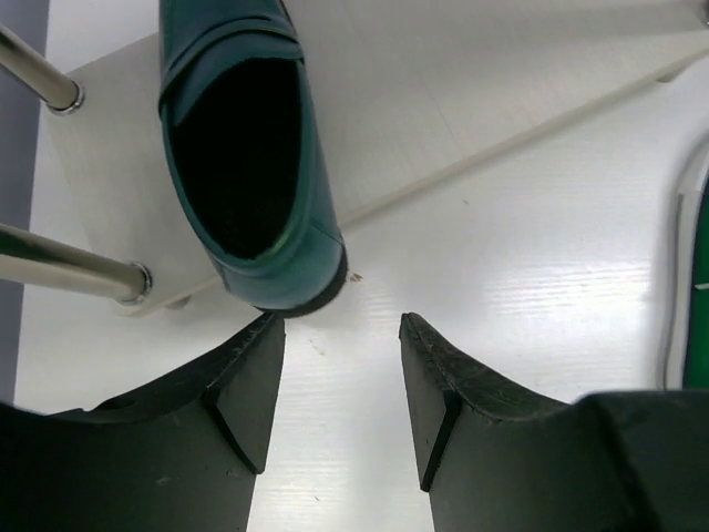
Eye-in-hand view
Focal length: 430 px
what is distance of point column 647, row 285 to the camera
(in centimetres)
34.2cm
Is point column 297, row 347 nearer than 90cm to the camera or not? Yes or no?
Yes
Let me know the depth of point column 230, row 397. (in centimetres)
8.8cm
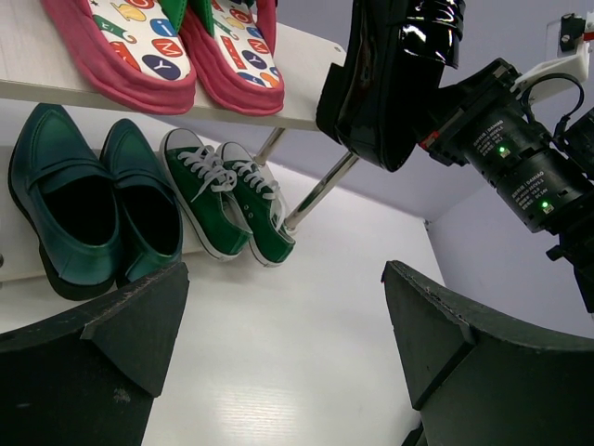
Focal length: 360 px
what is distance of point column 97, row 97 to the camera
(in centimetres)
26.5cm
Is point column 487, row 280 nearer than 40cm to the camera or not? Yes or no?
No
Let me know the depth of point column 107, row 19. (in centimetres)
25.8cm
